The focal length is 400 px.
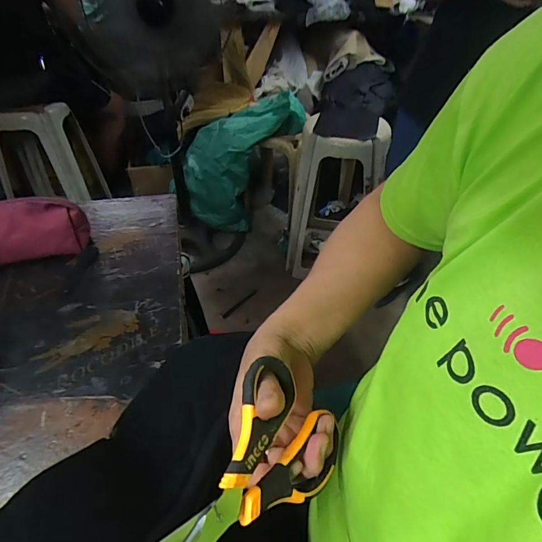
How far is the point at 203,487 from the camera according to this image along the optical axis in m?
0.282

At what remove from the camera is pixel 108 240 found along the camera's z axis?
558 millimetres

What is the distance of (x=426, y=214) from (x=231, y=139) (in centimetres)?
122.5

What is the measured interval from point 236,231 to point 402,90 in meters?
0.900

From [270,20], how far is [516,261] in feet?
5.414

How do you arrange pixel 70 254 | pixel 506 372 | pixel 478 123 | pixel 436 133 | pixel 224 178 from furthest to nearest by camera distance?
pixel 224 178 > pixel 70 254 > pixel 436 133 > pixel 478 123 > pixel 506 372

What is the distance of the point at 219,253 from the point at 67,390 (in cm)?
130.8

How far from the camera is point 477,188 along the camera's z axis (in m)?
0.228

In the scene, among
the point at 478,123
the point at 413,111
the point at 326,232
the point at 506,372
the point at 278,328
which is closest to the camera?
the point at 506,372

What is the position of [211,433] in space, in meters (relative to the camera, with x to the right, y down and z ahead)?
(-0.048, 0.130, 0.321)

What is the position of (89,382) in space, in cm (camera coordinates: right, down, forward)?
(-17.6, 10.8, 39.1)

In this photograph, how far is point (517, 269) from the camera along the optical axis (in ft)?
0.643

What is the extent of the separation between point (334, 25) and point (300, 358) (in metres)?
1.506

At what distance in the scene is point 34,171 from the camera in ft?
6.073

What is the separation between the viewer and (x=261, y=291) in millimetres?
1503

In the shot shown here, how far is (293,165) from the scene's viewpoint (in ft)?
5.201

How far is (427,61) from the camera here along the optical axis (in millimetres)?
872

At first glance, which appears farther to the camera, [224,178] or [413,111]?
[224,178]

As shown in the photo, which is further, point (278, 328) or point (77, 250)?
point (77, 250)

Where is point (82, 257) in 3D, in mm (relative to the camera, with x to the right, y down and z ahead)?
(-248, -18, 528)

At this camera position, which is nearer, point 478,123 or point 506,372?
point 506,372

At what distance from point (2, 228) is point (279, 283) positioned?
3.643ft

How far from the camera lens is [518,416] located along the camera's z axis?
0.193m
